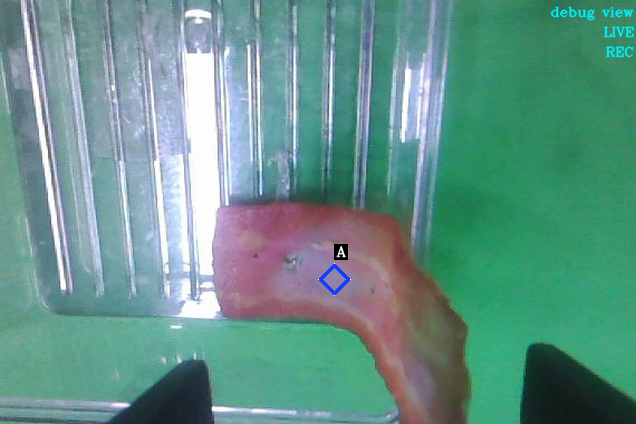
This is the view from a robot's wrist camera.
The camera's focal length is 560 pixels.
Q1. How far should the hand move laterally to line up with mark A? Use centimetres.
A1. 0.6 centimeters left

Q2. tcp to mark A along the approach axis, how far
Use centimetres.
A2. 6.7 centimeters

